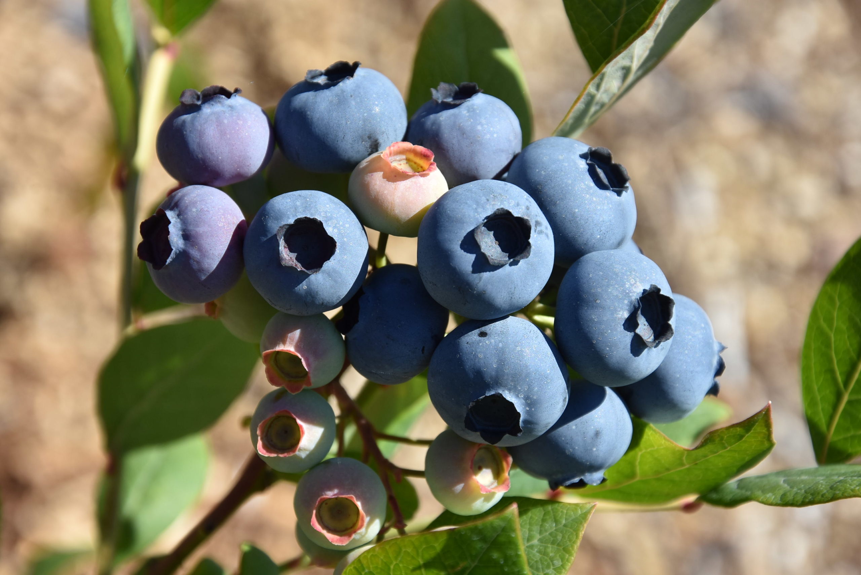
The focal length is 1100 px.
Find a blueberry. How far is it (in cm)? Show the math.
Location: (498, 381)
Opposite edges: (429, 367), (567, 395)
Apparent size = √((567 - 429)² + (395 - 367)²) = 141 px
Physical size ≈ 1.5 cm
Depth = focal length · physical size / apparent size = 1100 · 1.5 / 141 = 11.7 cm
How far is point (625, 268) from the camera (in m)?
0.118
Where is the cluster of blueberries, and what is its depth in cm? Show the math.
Location: (409, 307)
Opposite edges: (159, 157), (693, 406)
Apparent size = √((693 - 159)² + (406 - 157)²) = 589 px
Physical size ≈ 6.5 cm
Depth = focal length · physical size / apparent size = 1100 · 6.5 / 589 = 12.1 cm
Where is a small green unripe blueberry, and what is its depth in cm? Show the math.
Location: (396, 189)
Opposite edges: (361, 219), (432, 157)
Apparent size = √((432 - 361)² + (219 - 157)²) = 94 px
Physical size ≈ 1.0 cm
Depth = focal length · physical size / apparent size = 1100 · 1.0 / 94 = 11.7 cm
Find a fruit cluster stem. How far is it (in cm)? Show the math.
Location: (372, 452)
Opposite edges: (336, 379), (405, 533)
Apparent size = √((405 - 336)² + (533 - 379)²) = 169 px
Physical size ≈ 2.0 cm
Depth = focal length · physical size / apparent size = 1100 · 2.0 / 169 = 13.0 cm
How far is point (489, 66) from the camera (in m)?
0.155
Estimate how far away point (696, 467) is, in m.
0.139
